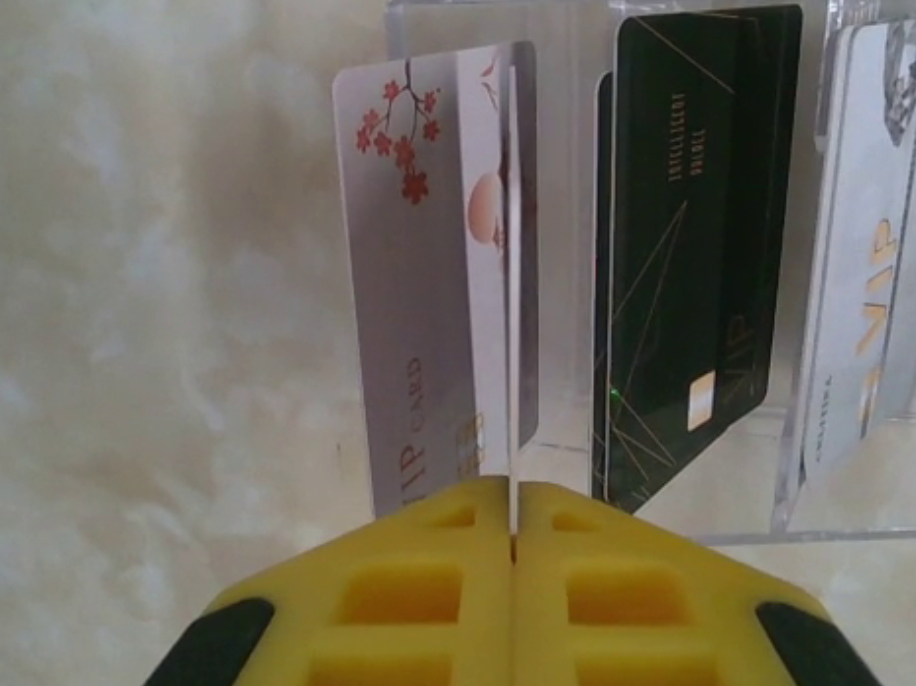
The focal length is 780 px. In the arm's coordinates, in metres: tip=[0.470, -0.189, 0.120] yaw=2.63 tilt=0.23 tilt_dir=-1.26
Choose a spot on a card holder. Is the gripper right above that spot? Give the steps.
Card holder: pixel (747, 478)
Where the gripper would land: (588, 259)
Offset right in the picture ≈ 0.044 m
Offset up in the picture ≈ -0.059 m
Picture right, in the arm's axes = (cos(yaw), sin(yaw)) = (cos(2.63), sin(2.63)) = (-0.872, 0.490)
Picture up, in the arm's axes = (-sin(yaw), cos(yaw)) = (-0.490, -0.872)
Move = offset right × picture right + offset up × picture up = 0.044 × (-0.872, 0.490) + (-0.059) × (-0.490, -0.872) = (-0.009, 0.073) m
New position = tip + move = (0.470, -0.189) + (-0.009, 0.073) = (0.461, -0.116) m
Distance to move = √((-0.009)² + 0.073²) = 0.074 m
Lined up (within 0.02 m)? 0.074 ≥ 0.02, so no
